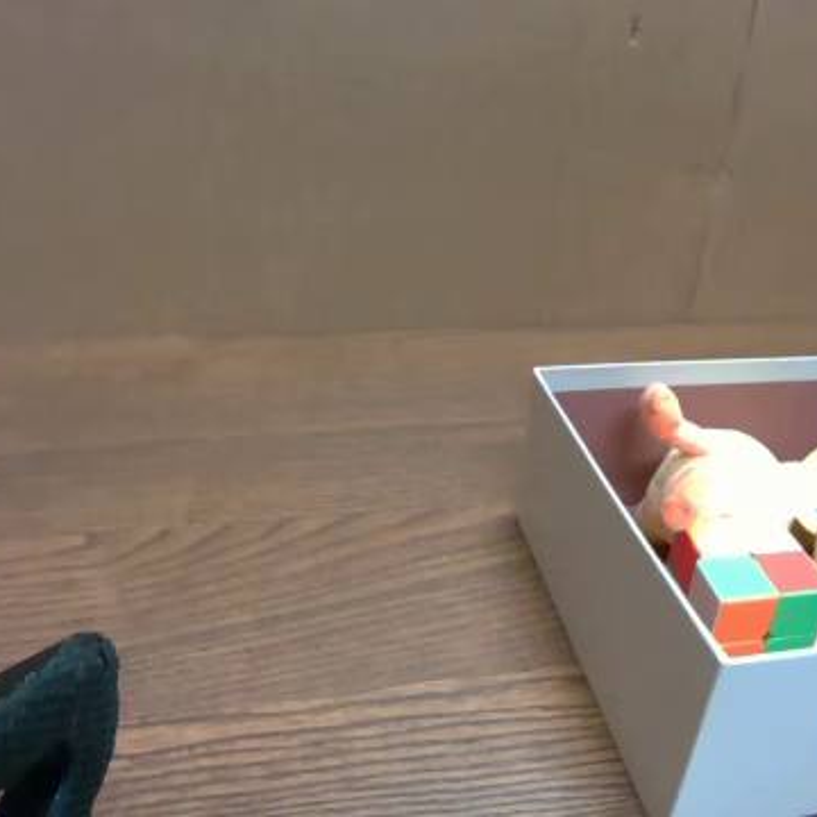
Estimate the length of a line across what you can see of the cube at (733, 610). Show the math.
True size ≈ 3.5 cm
Edges: (733, 557), (733, 643)
Apparent size = 643 - 557 = 86 px
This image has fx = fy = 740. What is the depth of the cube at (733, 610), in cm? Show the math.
Distance = focal length * true size / apparent size = 740 * 3.5 / 86 = 30.1 cm
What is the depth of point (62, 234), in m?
0.523
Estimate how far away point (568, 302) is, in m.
0.643
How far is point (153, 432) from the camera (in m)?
0.456
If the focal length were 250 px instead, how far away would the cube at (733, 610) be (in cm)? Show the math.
Distance = focal length * true size / apparent size = 250 * 3.5 / 86 = 10.2 cm
